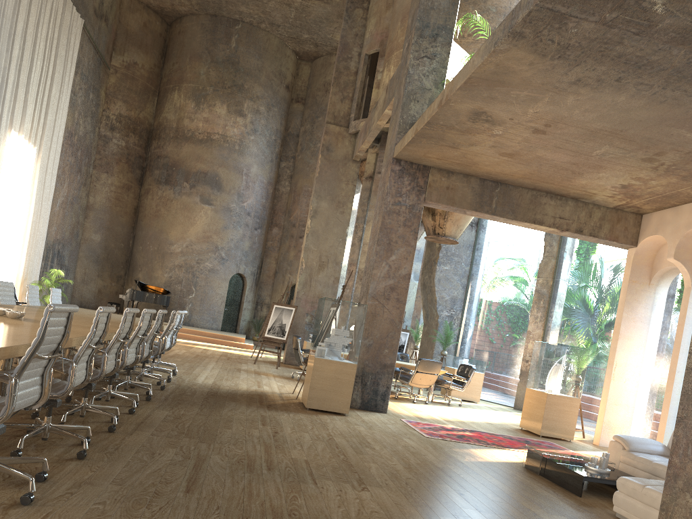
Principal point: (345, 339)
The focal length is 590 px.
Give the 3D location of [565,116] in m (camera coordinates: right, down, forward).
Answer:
(2.39, -2.42, 6.45)

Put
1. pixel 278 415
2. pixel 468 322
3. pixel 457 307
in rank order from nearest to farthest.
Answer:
pixel 278 415
pixel 457 307
pixel 468 322

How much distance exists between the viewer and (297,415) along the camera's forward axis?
24.4ft

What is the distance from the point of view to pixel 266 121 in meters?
22.4

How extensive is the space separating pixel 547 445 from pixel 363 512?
557 centimetres

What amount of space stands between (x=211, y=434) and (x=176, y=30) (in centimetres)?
2141

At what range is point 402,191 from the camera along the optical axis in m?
9.04

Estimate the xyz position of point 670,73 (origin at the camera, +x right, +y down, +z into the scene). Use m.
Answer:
(2.84, -2.33, 5.19)

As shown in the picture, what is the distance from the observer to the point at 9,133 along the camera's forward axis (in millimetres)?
13738

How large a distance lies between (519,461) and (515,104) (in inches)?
156

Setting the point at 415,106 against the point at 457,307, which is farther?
the point at 457,307

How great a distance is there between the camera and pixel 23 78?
14055mm

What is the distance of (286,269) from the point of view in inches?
915

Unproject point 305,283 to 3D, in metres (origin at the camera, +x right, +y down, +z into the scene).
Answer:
(-1.07, -1.50, 15.81)

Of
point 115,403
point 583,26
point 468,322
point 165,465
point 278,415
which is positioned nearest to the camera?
point 165,465

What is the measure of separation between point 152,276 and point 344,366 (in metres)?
15.6

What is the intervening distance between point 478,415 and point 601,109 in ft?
21.0

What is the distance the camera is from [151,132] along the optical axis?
22.9 meters

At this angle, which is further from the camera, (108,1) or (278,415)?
(108,1)

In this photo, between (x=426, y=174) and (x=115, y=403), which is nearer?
(x=115, y=403)

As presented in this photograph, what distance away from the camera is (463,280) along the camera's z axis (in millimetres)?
15973

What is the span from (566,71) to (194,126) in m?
18.5

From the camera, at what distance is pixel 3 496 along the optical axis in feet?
10.00
